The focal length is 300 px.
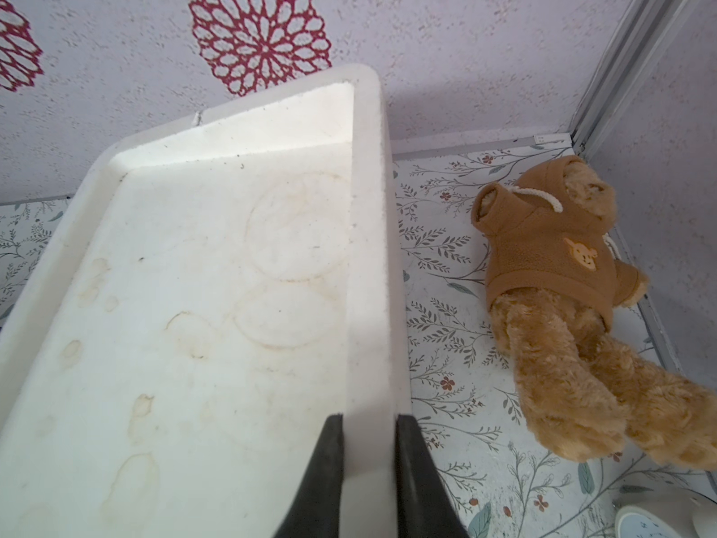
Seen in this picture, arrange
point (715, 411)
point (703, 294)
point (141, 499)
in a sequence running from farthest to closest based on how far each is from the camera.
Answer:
point (703, 294)
point (715, 411)
point (141, 499)

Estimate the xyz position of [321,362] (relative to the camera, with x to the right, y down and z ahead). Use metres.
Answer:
(-0.015, 0.035, 0.123)

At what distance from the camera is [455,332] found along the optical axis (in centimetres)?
36.4

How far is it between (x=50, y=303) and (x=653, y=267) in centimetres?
58.4

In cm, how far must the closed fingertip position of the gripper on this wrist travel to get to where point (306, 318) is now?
5.4

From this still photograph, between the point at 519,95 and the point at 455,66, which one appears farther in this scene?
the point at 519,95

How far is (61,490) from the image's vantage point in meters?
0.13

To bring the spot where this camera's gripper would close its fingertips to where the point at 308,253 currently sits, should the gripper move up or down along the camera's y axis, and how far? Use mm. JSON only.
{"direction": "up", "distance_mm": 56}

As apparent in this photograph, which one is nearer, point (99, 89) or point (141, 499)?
point (141, 499)

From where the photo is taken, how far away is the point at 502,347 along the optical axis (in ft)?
1.06

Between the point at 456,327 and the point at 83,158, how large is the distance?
67.0 cm

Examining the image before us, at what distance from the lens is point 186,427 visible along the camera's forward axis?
4.99 inches

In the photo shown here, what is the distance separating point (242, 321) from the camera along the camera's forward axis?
5.55 inches

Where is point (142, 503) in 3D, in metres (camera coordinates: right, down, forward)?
(-0.082, 0.083, 0.119)

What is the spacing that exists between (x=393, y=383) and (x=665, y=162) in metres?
0.47

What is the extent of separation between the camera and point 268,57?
399mm

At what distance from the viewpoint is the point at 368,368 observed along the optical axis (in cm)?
8.9

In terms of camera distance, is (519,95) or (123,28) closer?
(123,28)

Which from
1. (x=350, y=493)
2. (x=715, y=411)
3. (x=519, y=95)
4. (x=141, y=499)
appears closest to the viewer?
(x=350, y=493)

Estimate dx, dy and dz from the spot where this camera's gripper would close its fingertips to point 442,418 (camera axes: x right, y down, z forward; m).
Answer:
(0.089, 0.103, 0.234)

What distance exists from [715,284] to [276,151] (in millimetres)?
447

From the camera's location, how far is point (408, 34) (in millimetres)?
369

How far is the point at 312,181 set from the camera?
0.537 feet

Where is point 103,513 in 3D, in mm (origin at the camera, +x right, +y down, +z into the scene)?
(-97, 87, 121)

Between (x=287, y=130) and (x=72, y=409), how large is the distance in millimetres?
163

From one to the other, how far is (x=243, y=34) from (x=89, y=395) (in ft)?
1.31

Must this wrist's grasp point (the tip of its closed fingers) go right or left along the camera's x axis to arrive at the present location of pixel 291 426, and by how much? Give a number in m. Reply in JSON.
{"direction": "left", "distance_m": 0.030}
